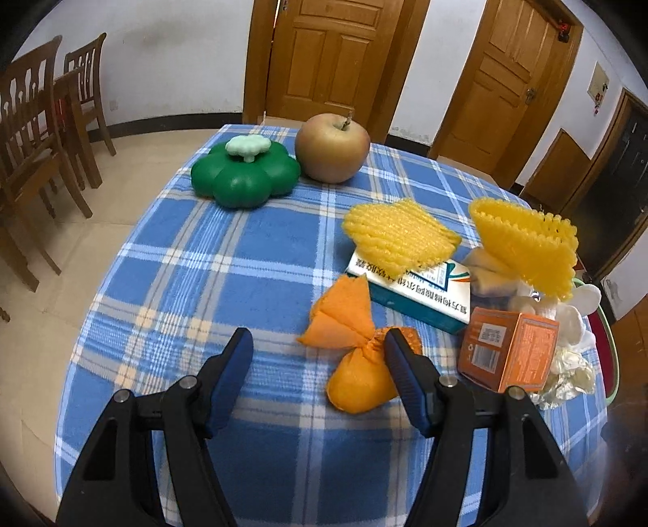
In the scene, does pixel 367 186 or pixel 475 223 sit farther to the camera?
pixel 367 186

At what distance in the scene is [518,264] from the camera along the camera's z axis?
13.4cm

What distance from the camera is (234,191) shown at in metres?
0.17

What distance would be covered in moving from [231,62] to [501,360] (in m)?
1.74

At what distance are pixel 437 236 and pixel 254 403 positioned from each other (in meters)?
0.15

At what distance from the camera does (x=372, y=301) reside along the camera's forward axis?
0.16 metres

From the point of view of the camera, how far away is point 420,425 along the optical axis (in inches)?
2.55

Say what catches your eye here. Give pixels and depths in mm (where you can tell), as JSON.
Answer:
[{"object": "apple", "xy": [332, 148], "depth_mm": 189}, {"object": "orange mesh net", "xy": [352, 377]}, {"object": "blue plaid tablecloth", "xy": [182, 284], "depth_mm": 138}, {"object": "orange box", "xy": [506, 349], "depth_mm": 96}, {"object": "green flower-shaped container", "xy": [243, 174], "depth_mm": 175}]

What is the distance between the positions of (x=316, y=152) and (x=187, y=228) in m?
0.12

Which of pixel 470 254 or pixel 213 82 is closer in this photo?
pixel 470 254

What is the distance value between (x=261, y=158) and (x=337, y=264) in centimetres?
10.9

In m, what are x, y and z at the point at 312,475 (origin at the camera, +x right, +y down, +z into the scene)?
(-0.004, 0.099, 0.088)

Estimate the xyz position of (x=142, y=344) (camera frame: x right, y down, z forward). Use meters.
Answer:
(-0.101, 0.043, 0.110)

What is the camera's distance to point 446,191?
0.27m

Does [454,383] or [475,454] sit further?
[475,454]

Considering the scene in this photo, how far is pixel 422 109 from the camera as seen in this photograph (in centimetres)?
131.5

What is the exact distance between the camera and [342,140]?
0.19 metres

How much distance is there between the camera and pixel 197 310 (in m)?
0.13
